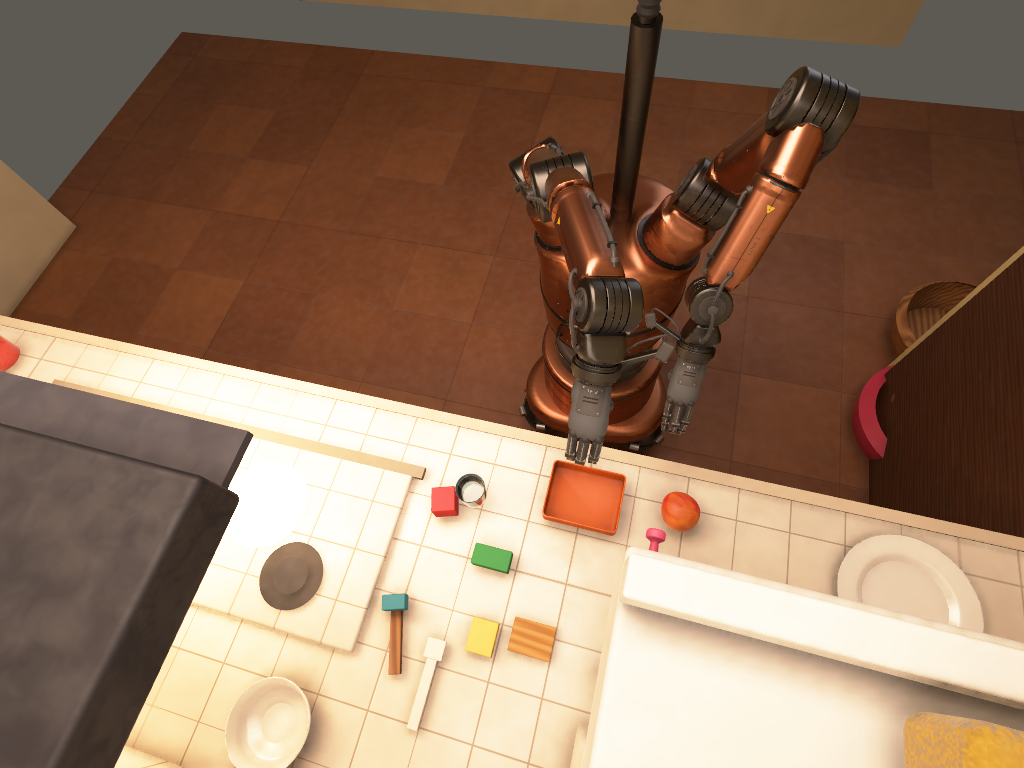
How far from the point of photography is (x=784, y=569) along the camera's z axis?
105.6 cm

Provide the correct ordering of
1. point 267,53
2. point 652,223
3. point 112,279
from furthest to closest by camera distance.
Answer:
1. point 267,53
2. point 112,279
3. point 652,223

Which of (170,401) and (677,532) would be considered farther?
(170,401)

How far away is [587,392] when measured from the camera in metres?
0.729

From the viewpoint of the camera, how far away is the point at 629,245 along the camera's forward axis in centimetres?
125.0

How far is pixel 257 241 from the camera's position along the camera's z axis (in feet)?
9.083

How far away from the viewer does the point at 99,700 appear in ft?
1.712

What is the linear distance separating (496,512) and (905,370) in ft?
5.324

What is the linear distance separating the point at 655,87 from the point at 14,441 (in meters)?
3.212

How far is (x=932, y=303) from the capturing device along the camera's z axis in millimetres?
2284

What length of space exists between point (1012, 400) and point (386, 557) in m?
1.544

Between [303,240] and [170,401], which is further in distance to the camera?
[303,240]

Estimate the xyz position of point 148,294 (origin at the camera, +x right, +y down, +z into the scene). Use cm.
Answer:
(-174.7, -43.0, 267.7)

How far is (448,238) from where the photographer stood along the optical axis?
2.678m

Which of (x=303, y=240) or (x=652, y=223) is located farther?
(x=303, y=240)

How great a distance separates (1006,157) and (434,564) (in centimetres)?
323.3

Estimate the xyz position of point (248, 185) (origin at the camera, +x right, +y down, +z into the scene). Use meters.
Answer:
(-1.394, -1.050, 2.946)

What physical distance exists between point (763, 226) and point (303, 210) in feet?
8.382

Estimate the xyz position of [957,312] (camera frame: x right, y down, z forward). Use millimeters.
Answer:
(1349, -216, 1686)

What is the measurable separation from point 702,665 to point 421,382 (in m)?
1.853

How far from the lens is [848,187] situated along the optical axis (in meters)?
2.617

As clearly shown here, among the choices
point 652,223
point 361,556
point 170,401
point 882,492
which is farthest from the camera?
point 882,492

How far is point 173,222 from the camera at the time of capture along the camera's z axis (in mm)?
2872
